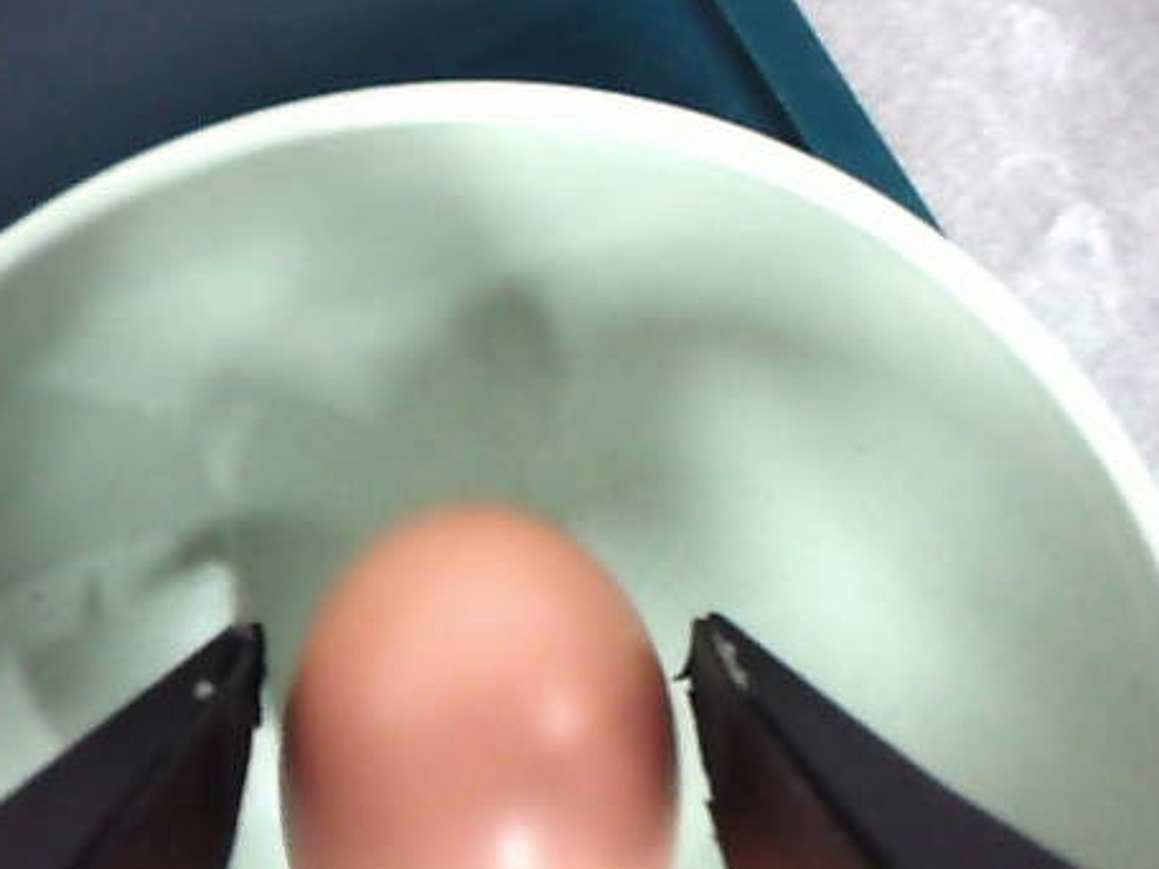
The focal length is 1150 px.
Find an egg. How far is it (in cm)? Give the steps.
Pixel: (481, 745)
Endpoints: (283, 747), (672, 747)
Span in the image = 672 - 283 = 389 px
Physical span ≈ 3.7 cm
Distance = focal length * physical span / span in the image = 1150 * 3.7 / 389 = 10.9 cm
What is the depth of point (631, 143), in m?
0.103
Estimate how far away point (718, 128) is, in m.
0.101
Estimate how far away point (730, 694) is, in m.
0.108
